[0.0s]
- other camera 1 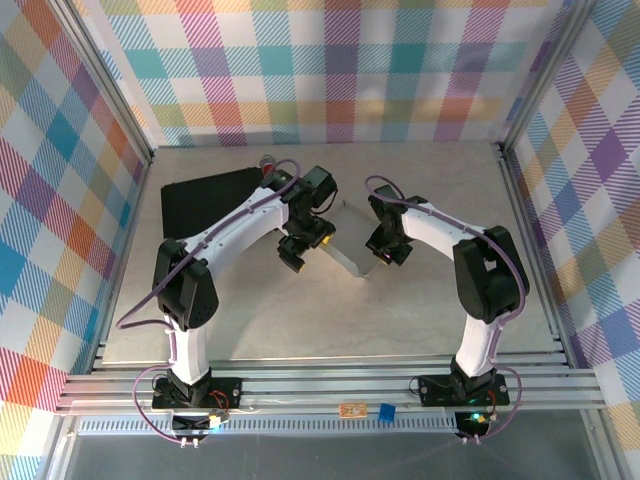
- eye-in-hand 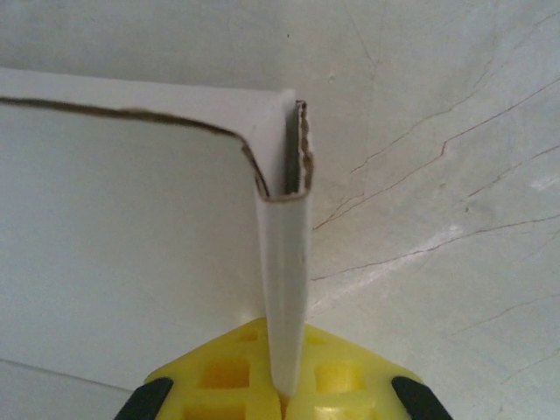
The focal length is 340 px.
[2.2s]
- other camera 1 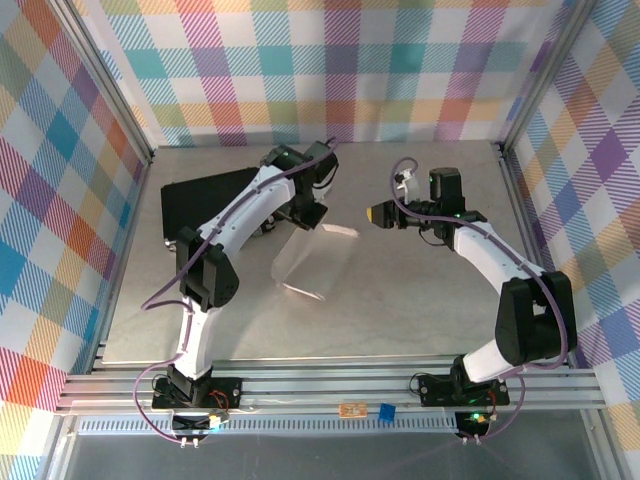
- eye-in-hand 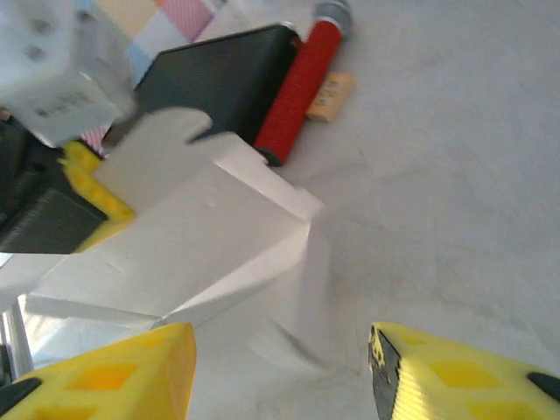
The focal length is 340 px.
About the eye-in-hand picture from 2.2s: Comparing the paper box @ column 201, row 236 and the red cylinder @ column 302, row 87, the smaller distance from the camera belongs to the paper box.
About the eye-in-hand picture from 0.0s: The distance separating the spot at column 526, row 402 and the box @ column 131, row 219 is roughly 0.15 m.
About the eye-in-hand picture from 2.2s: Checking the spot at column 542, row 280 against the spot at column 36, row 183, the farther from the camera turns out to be the spot at column 542, row 280.
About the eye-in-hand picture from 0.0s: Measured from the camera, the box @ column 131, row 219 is 0.11 m away.
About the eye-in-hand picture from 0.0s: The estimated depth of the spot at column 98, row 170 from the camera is 0.11 m.
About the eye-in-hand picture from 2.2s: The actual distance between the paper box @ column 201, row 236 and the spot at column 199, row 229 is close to 0.01 m.
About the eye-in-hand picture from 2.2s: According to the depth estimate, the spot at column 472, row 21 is 0.35 m from the camera.
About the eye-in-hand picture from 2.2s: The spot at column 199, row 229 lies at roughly 0.26 m from the camera.
